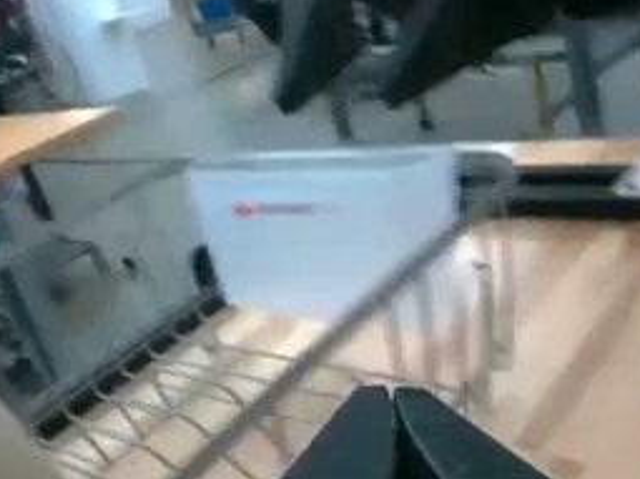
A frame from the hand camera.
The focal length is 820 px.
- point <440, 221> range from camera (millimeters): 467
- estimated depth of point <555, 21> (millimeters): 335
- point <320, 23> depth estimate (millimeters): 329
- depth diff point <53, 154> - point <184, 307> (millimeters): 1467
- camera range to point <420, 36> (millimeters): 288
